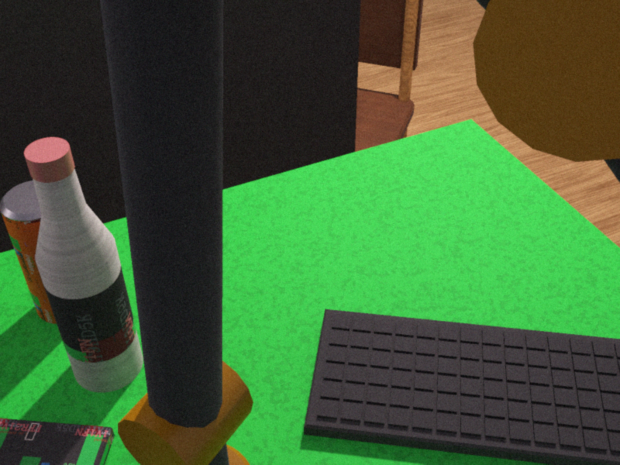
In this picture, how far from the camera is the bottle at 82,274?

56 centimeters, roughly.

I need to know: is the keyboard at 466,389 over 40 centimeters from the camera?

Yep.

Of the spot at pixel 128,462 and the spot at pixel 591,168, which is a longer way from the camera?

The spot at pixel 591,168 is deeper.

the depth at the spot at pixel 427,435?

It's 60 centimeters away.

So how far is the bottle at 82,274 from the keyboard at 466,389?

Around 32 centimeters, point to point.

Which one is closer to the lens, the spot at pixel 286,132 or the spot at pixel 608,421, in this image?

I'd say the spot at pixel 608,421.

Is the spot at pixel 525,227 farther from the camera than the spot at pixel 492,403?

Yep.

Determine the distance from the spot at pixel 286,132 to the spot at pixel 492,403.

Somewhere around 74 centimeters.

